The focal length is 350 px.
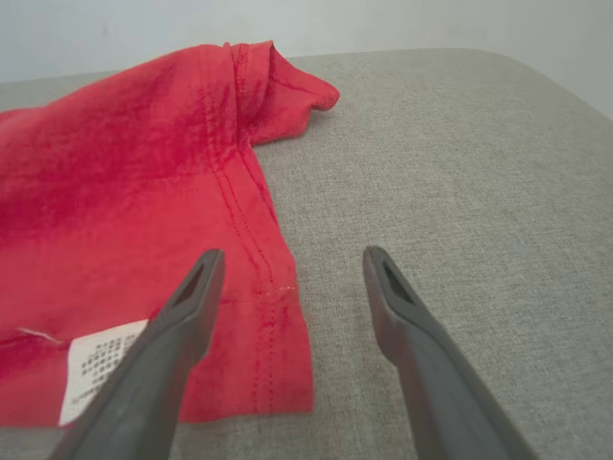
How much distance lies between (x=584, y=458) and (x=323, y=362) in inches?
3.51

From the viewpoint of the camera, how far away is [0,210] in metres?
0.151

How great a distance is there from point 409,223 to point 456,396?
0.117 meters

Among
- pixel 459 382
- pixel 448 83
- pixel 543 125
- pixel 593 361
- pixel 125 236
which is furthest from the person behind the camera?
pixel 448 83

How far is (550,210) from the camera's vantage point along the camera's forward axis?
0.182m

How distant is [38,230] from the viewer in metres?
0.161

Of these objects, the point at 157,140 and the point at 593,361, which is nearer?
the point at 593,361

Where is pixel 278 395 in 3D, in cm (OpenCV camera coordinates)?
(-0.9, 5.5, 11.3)

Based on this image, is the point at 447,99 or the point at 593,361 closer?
the point at 593,361

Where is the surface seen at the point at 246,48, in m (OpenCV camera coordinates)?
(-0.035, -0.105, 0.208)

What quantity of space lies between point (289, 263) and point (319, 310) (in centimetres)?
2.3

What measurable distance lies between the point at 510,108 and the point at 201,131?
0.753 feet

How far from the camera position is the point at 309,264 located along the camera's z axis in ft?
0.500

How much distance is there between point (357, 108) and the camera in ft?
0.845

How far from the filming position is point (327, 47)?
539 millimetres

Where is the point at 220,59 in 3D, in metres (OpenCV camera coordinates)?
(-0.047, -0.093, 0.194)

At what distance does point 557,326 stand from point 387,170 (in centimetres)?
11.2

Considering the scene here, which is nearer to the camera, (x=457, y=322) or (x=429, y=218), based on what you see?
(x=457, y=322)

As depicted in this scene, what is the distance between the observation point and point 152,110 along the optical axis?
179 mm

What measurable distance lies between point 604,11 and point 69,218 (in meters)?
0.766

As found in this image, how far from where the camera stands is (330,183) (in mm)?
192

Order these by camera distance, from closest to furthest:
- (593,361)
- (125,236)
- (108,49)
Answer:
(593,361)
(125,236)
(108,49)

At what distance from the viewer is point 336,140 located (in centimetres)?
22.4
